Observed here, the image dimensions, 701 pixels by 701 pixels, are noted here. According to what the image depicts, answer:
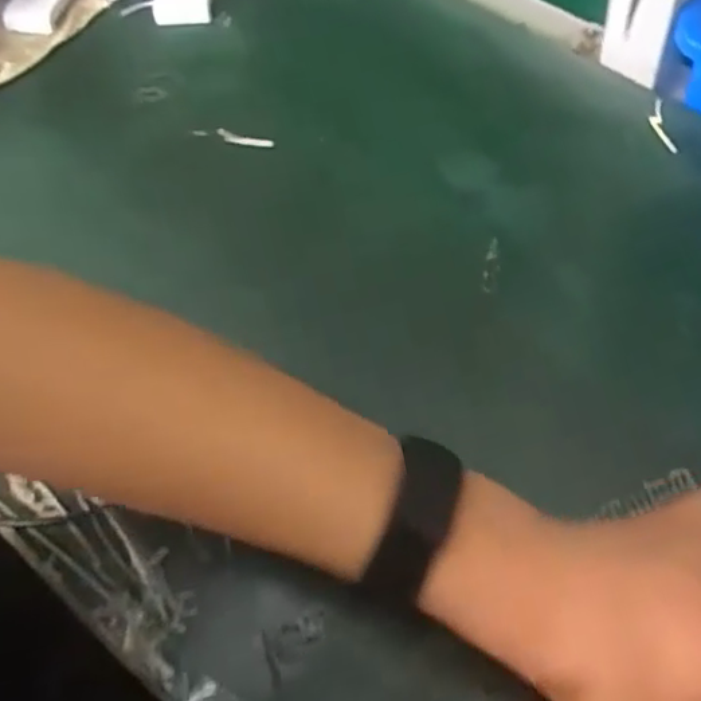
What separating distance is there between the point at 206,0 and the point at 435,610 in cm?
46.7

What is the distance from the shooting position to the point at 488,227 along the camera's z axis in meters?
0.46

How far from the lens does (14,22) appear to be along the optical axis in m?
0.58

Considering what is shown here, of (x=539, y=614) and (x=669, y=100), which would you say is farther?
(x=669, y=100)

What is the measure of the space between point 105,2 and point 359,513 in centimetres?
46.4

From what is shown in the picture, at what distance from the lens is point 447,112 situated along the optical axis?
0.46 m

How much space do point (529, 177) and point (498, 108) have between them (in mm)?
48

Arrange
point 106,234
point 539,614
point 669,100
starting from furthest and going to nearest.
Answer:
point 106,234
point 669,100
point 539,614

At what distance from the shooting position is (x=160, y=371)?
301 mm

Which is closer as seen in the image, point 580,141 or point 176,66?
point 580,141

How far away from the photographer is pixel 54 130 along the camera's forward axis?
530 mm

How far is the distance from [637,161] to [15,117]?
0.40 m

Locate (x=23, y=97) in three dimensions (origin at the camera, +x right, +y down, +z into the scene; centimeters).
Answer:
(-21.7, -17.4, 55.0)

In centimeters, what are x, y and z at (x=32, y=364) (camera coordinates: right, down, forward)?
(-10.5, 0.1, 29.4)

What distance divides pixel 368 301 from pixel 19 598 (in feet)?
1.14

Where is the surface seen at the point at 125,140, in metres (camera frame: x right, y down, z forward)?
(-0.143, -0.139, 0.522)

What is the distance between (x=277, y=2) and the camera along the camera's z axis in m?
0.56

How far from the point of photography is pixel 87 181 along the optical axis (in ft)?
1.67

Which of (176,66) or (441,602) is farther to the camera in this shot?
(176,66)

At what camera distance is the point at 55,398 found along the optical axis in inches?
11.63

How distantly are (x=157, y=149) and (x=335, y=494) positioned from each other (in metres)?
0.31

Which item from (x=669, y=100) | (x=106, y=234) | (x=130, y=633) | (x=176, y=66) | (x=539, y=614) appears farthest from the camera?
(x=176, y=66)

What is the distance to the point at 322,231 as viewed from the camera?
0.47 meters
